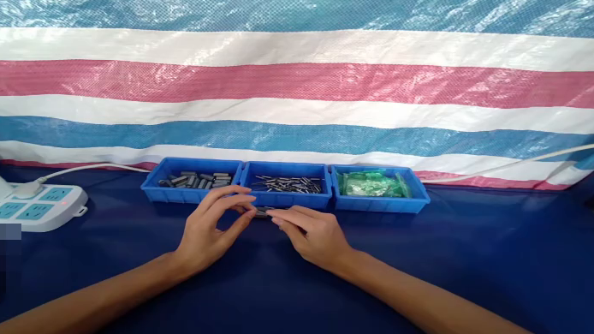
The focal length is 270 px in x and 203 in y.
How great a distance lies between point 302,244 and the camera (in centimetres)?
35.6

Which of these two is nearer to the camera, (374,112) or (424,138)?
(374,112)

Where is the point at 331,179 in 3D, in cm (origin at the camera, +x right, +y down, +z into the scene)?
(5.7, 2.7, 45.6)

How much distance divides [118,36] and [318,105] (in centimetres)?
30.0

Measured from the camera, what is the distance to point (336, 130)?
43.8cm

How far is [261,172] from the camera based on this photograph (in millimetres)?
506

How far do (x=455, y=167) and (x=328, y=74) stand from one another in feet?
1.143

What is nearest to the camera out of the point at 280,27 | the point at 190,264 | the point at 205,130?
the point at 280,27

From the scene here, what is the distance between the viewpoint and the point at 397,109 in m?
0.402

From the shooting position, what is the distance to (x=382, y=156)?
1.596 feet

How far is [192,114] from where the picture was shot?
15.82 inches

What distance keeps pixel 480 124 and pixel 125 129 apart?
1.874 ft

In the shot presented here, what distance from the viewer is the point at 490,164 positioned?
0.510m

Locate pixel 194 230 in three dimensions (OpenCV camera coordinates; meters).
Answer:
(-0.120, 0.097, 0.325)

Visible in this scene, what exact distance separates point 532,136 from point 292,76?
42.9cm

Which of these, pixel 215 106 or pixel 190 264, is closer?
pixel 190 264

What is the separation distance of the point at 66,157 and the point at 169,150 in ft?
0.669

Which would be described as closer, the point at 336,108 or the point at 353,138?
the point at 336,108

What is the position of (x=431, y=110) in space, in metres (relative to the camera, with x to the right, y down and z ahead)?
(0.205, -0.113, 0.404)

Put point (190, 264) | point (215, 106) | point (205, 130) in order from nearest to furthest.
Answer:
point (190, 264)
point (215, 106)
point (205, 130)

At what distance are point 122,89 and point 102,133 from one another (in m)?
0.127

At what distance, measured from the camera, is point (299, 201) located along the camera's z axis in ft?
1.457

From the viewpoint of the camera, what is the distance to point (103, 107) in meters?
0.375
